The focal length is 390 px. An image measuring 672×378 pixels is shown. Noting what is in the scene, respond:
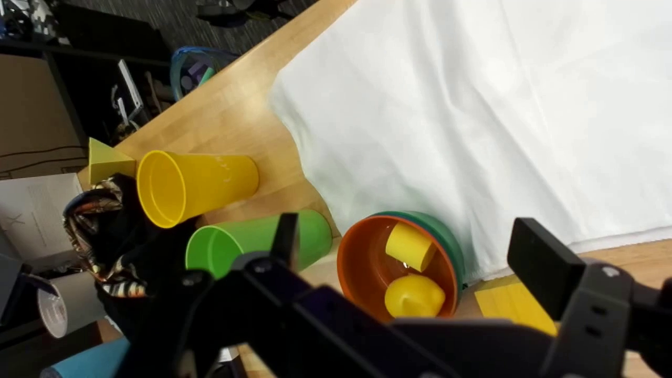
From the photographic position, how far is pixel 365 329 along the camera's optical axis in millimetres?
83

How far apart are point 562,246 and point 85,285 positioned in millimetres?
803

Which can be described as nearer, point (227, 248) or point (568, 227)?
point (568, 227)

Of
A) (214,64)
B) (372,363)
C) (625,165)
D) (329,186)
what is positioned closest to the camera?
(372,363)

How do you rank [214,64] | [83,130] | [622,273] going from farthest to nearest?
[214,64] → [83,130] → [622,273]

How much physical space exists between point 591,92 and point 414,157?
6.08 inches

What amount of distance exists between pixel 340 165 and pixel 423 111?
0.350 ft

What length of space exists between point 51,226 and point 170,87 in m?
1.11

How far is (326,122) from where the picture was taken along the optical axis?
1.421 feet

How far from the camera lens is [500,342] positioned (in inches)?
3.46

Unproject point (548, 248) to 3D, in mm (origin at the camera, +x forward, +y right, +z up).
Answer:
(133, 73, -21)

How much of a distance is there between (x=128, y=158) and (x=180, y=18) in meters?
1.52

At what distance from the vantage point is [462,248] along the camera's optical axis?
362 millimetres

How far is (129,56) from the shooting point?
1.59 meters

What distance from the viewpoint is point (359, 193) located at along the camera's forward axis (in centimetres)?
41.9

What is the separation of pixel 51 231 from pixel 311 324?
82.8cm

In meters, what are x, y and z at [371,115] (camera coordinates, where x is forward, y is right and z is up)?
(0.407, 0.037, 0.078)

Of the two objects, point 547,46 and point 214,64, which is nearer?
point 547,46

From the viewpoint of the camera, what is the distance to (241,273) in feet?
0.36

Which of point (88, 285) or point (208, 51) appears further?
point (208, 51)

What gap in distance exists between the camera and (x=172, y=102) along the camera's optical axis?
5.511 feet

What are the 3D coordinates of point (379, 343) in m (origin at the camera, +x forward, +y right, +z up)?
(0.077, 0.009, -0.031)

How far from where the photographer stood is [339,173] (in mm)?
429
